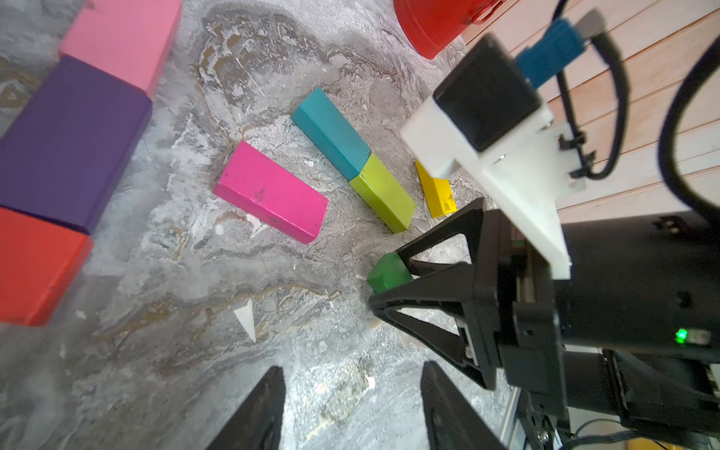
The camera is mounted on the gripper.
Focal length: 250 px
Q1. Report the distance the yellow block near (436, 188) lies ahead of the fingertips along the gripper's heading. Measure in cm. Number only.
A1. 18.0

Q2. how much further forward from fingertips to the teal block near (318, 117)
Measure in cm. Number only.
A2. 12.4

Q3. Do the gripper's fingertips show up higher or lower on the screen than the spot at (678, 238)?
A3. lower

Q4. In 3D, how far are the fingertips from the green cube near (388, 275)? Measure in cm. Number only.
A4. 8.7

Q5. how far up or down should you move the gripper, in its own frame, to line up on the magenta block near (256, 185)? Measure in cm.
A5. up by 4.7

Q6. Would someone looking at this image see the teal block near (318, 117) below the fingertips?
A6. no

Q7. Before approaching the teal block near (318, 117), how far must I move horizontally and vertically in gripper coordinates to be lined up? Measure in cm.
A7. left by 2.4, up by 7.4

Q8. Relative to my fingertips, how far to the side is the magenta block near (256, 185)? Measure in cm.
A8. left by 5.2

